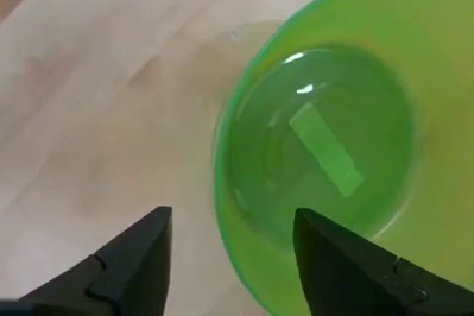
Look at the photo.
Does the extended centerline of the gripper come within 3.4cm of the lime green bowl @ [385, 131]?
No.

